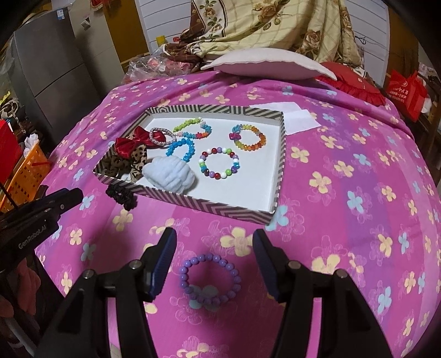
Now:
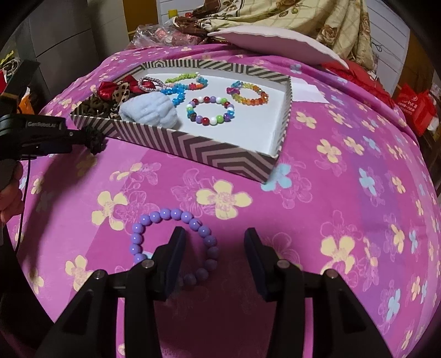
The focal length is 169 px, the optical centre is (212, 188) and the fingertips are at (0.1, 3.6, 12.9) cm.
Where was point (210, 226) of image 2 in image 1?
[233, 262]
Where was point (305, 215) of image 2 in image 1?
[299, 244]
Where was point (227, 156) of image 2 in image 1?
[238, 212]
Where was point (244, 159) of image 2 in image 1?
[251, 214]
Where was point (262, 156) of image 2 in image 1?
[263, 213]
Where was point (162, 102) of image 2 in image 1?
[181, 168]
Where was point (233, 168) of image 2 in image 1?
[244, 218]
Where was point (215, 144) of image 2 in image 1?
[230, 207]
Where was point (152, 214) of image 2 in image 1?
[192, 259]
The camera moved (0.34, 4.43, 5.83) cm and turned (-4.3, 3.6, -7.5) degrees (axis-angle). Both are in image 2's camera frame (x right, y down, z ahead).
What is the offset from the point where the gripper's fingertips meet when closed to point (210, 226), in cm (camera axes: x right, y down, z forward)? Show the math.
Match in image 1: (233, 262)
Lens distortion: too large to triangulate
Depth ≈ 13.3 cm
Right of the camera = (x − centre x) × depth / focal length = (210 − 212) × 13.3 / 169 = -0.2 cm
Down from the camera = (y − centre y) × depth / focal length = (226 − 188) × 13.3 / 169 = 3.0 cm
From the fingertips = (right, down, depth) − fingertips = (-0.2, 3.0, 13.3) − (0.1, 3.6, 12.9) = (-0.3, -0.6, 0.4) cm
Would closing now pinch that exact spot? maybe
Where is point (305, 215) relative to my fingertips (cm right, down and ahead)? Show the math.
Match in image 1: (299, 244)
Lens distortion: too large to triangulate
Depth ≈ 13.4 cm
Right of the camera ≈ 8.4 cm
Down from the camera ≈ 2.5 cm
From the fingertips = (right, down, depth) − fingertips = (8.4, 2.5, 13.4) − (0.1, 3.6, 12.9) = (8.3, -1.1, 0.5) cm
Would closing now pinch that exact spot? no
